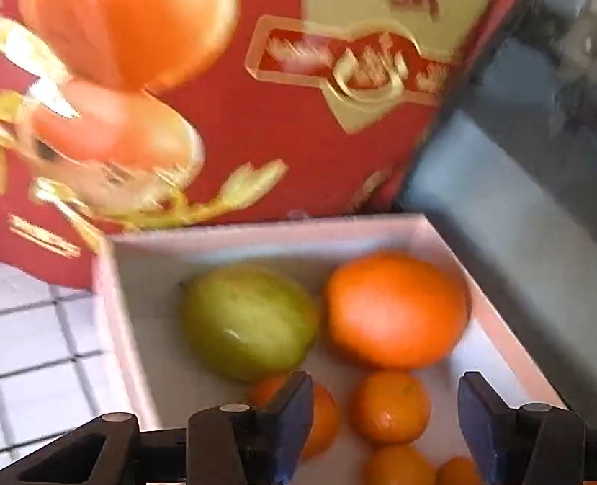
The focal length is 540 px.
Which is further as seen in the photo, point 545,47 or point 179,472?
point 545,47

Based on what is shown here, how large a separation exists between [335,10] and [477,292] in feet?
0.569

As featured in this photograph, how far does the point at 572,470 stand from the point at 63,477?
3.24 inches

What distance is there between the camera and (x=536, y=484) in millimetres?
68

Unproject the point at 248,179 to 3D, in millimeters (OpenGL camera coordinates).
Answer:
(-24, 30, -257)

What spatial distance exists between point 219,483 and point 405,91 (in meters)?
0.221

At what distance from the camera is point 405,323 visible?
0.895 feet

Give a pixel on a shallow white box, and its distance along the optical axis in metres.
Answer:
(281, 230), 0.276 metres

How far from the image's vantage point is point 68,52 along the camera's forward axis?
0.196 meters

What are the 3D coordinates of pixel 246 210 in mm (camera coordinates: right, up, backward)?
(-26, 16, -268)

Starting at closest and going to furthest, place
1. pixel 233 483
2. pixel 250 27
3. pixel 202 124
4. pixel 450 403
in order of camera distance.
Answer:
pixel 233 483 → pixel 250 27 → pixel 202 124 → pixel 450 403

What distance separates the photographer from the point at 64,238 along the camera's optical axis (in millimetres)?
259

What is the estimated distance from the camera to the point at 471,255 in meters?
0.339

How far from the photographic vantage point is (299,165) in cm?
26.3

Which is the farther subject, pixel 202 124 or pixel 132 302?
pixel 132 302

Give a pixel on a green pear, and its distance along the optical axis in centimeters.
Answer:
(248, 321), 24.8 centimeters

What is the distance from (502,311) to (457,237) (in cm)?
5.8

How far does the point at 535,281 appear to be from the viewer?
301 millimetres

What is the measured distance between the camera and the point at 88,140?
22.0 centimetres
